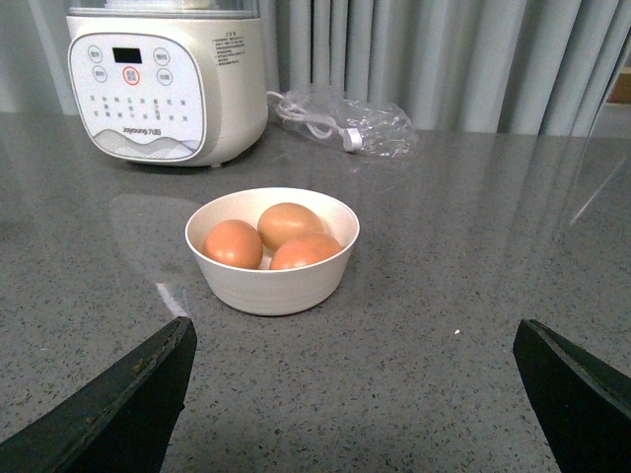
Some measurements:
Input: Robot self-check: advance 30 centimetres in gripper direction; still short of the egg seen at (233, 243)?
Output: no
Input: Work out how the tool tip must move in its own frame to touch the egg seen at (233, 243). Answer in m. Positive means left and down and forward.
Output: [0.063, 0.062, 0.148]
